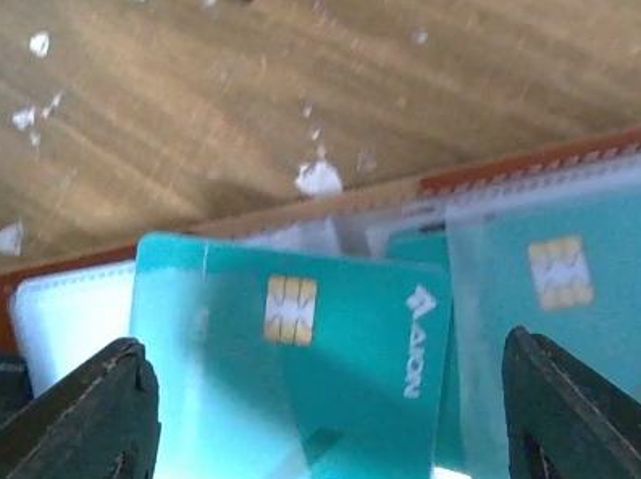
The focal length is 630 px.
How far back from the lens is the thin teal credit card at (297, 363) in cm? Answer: Measured from the camera, the thin teal credit card at (297, 363) is 11 cm away.
